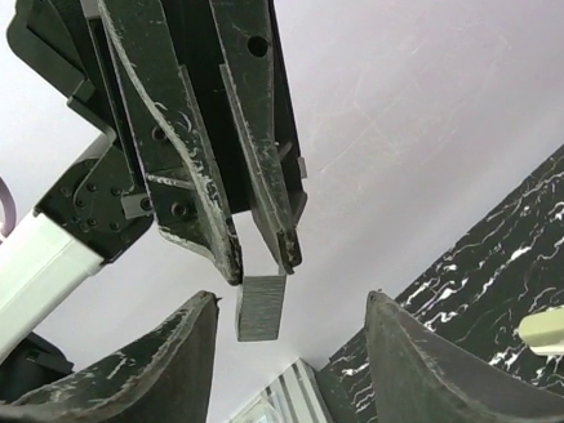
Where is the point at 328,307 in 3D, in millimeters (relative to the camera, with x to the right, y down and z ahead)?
(74, 153, 796)

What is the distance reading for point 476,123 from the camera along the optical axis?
0.750 meters

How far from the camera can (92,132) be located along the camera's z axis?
0.666m

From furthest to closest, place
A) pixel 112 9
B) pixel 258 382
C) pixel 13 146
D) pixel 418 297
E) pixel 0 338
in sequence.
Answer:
pixel 258 382
pixel 418 297
pixel 13 146
pixel 0 338
pixel 112 9

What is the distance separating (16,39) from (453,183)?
25.27 inches

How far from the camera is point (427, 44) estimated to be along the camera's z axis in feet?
2.315

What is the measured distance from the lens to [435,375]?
0.268 feet

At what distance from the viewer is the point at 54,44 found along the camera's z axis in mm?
265

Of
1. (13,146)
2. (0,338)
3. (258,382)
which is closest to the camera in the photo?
(0,338)

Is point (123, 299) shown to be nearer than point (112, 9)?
No

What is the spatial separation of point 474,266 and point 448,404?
0.668m

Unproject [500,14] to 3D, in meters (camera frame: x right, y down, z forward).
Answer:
(0.307, -0.277, 0.712)

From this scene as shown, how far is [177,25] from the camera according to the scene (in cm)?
19.6

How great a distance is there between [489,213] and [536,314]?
261 mm

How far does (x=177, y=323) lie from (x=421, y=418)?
0.193 ft

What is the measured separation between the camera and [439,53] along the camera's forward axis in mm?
712

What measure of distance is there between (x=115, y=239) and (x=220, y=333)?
498mm

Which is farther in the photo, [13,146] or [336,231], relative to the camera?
[336,231]

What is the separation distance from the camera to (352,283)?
0.790m

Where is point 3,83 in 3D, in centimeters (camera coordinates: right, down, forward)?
(-34.0, -15.6, 63.4)

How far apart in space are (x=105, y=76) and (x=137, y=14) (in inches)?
1.47

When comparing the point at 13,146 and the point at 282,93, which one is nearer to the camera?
the point at 282,93

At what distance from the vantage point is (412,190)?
2.495 feet
